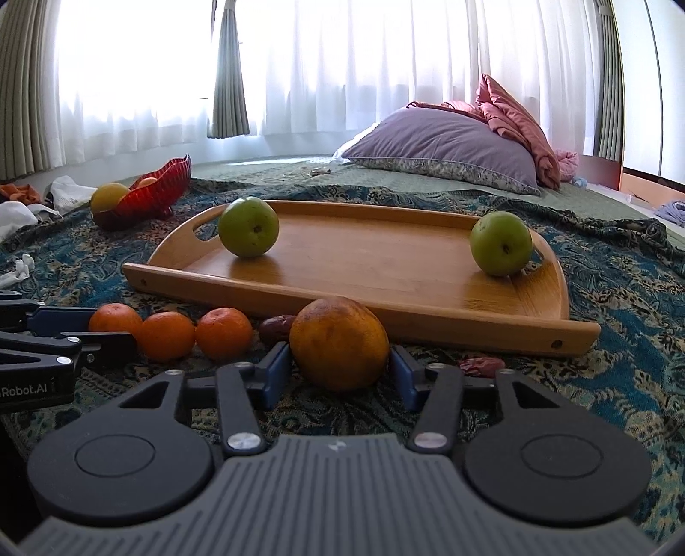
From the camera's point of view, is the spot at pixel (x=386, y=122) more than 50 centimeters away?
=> Yep
